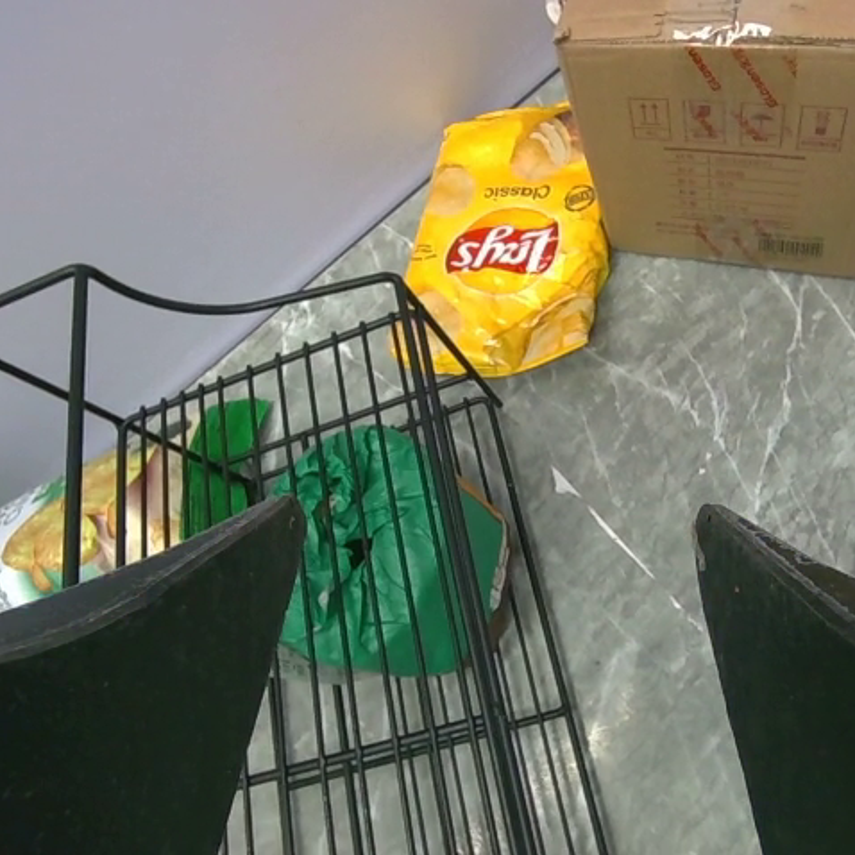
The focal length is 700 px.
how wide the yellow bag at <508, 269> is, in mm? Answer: I'd say 146 millimetres.
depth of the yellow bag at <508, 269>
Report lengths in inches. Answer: I'd say 20.0 inches.
